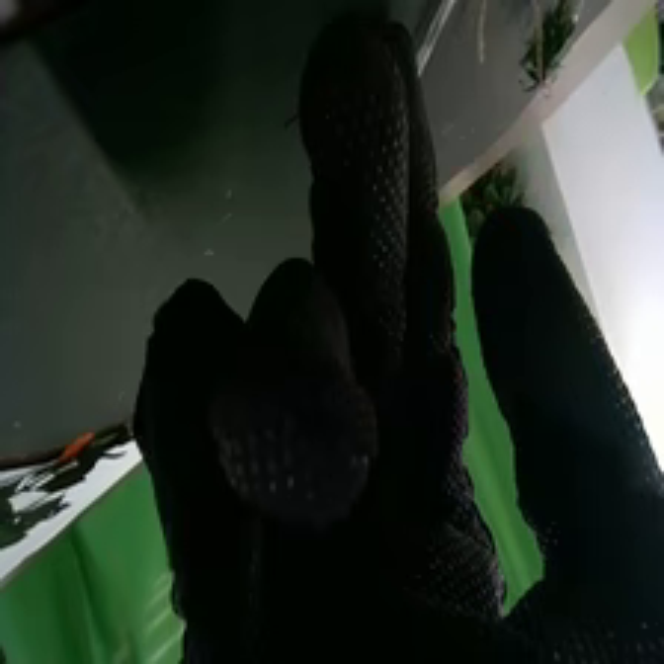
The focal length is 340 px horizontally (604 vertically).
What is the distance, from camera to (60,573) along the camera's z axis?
118.5cm

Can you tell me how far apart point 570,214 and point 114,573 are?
2855 mm

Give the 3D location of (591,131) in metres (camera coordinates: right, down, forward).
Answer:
(1.744, -0.758, 2.257)

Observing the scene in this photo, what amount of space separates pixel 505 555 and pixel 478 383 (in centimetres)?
39.9

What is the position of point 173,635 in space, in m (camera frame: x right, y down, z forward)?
(-0.598, 0.637, 1.228)

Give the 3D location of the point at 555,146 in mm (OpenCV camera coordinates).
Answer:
(1565, -730, 2354)

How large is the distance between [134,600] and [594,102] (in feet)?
10.018

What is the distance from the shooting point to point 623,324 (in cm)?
218.9

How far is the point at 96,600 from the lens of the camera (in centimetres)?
120.4

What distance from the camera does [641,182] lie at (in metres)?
2.150

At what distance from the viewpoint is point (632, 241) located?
7.107 feet

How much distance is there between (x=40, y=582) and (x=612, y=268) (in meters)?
3.151

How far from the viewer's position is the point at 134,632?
121.4cm

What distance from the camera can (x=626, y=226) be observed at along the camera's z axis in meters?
2.178

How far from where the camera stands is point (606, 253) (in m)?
2.226

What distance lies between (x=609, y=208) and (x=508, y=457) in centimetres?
157.5

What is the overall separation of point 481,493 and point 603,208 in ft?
5.549

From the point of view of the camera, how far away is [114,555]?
1.222 meters
